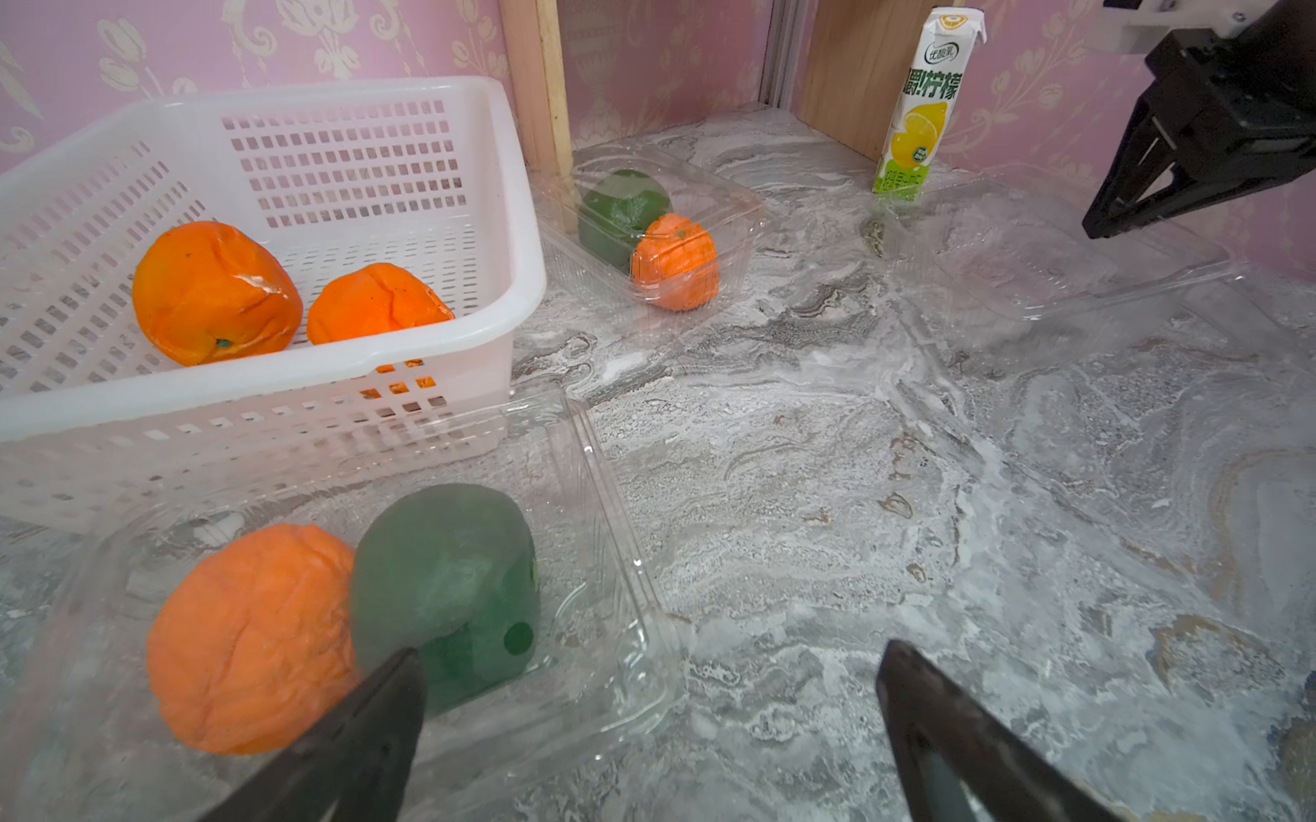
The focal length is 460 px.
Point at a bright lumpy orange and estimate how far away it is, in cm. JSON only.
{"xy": [249, 643], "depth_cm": 13.9}
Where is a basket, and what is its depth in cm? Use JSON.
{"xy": [354, 175], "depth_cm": 39.7}
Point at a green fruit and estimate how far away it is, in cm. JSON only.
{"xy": [628, 201], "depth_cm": 33.8}
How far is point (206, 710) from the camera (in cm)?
13.4
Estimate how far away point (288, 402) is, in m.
0.17
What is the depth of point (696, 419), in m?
0.28
